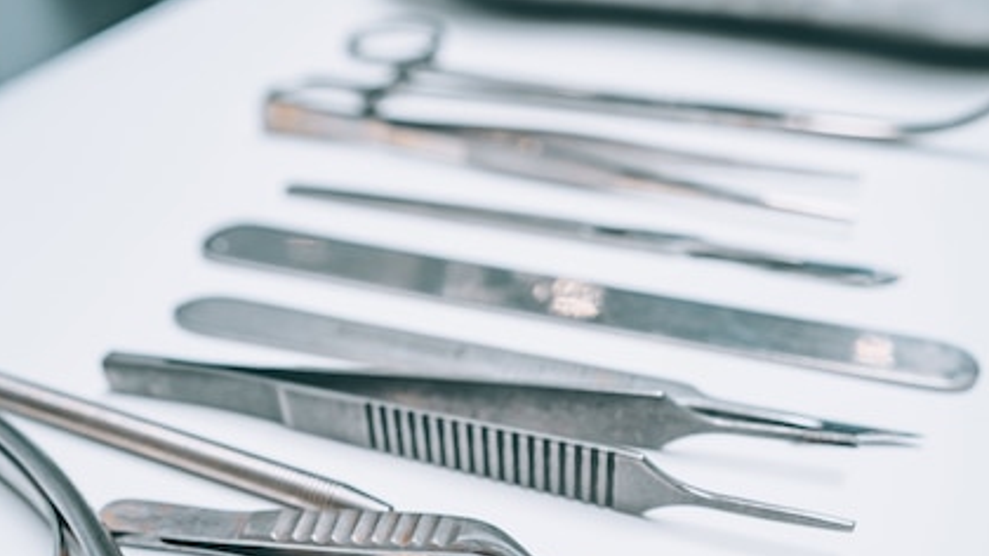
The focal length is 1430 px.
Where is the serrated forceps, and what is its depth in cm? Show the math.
Pixel: (443, 437)
Edge pixels: (104, 359), (846, 528)
Apparent size = sqrt((846 - 104)^2 + (528 - 359)^2) = 761 px
Actual size: about 13.5 cm
Distance from the camera = focal length * actual size / apparent size = 1430 * 13.5 / 761 = 25.4 cm
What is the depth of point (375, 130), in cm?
36.9
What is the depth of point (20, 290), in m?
0.315
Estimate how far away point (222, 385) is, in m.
0.268
